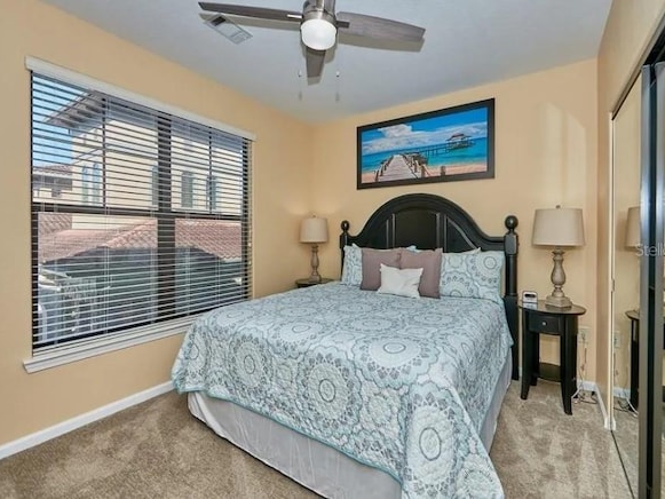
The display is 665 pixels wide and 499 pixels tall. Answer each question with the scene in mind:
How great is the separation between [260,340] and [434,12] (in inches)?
91.0

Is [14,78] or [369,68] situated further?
[369,68]

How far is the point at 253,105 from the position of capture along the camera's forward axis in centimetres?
363

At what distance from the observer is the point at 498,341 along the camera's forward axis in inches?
91.7

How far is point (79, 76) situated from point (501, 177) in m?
3.41

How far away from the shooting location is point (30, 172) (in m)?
2.16

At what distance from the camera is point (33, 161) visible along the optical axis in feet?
7.16

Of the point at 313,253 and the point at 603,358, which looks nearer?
the point at 603,358

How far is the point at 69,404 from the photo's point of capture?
91.8 inches

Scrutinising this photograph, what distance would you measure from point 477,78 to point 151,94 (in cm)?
280

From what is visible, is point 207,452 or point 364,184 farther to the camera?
point 364,184

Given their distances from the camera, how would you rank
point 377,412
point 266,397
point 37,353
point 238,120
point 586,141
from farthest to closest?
1. point 238,120
2. point 586,141
3. point 37,353
4. point 266,397
5. point 377,412

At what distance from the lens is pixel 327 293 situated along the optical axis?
293 centimetres

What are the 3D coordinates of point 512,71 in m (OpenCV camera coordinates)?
(1.58, -1.56, 2.92)

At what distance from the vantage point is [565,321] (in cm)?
239

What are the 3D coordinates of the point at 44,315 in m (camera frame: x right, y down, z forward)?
(-1.85, 0.42, 2.26)

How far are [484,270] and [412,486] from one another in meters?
1.93

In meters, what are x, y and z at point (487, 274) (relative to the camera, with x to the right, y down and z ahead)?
(1.28, 0.20, 2.75)

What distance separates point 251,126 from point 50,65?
5.49 feet

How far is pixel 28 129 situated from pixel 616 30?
3626mm

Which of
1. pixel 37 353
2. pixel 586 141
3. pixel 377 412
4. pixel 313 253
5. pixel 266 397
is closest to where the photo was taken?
pixel 377 412

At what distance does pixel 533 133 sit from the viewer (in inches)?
116

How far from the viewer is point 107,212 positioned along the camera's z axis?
8.32 ft
